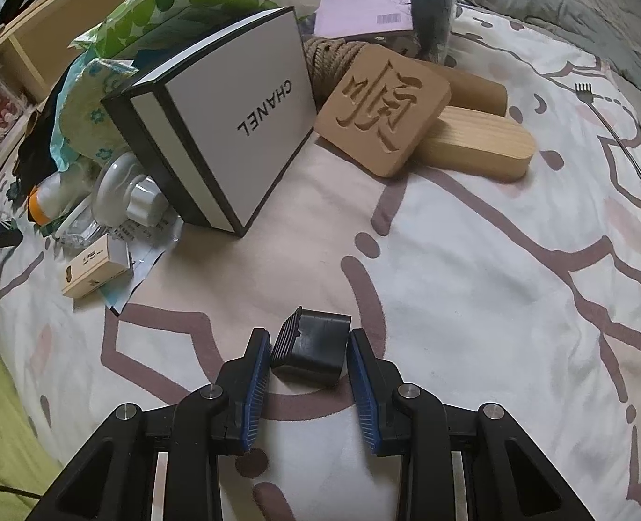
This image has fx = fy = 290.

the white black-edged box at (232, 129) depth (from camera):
12 centimetres
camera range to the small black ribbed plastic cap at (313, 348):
10 centimetres
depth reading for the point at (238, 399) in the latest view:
7 centimetres
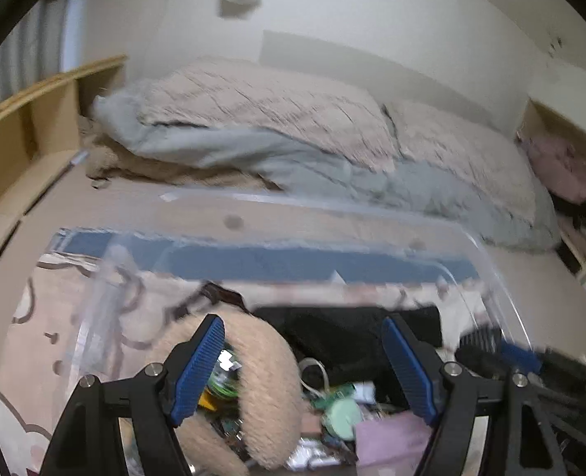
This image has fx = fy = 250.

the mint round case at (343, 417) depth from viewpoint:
21 centimetres
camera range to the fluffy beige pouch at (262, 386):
16 centimetres
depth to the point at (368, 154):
60 centimetres
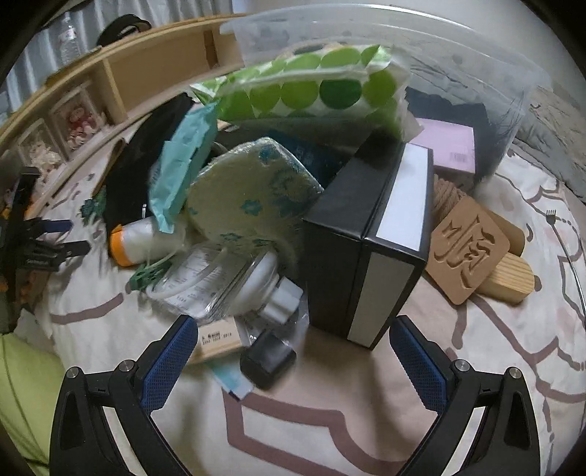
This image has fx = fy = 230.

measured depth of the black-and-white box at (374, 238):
7 centimetres
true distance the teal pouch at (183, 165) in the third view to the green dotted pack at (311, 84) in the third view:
10 centimetres
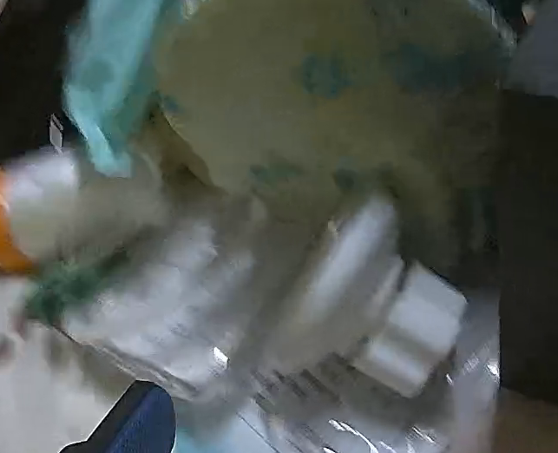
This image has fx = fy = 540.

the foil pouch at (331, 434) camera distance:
13 centimetres
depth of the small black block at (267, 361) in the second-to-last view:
11 centimetres
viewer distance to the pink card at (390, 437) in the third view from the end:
20 centimetres
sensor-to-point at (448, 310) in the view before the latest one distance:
15 centimetres
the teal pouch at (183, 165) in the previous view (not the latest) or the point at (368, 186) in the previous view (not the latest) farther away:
the teal pouch at (183, 165) in the previous view (not the latest)
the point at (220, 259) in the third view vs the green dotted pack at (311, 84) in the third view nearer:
the green dotted pack at (311, 84) in the third view
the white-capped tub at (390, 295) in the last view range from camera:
12 centimetres
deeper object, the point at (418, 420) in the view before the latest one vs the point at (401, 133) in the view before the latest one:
the point at (401, 133) in the view before the latest one
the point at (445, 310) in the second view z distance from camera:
40 centimetres
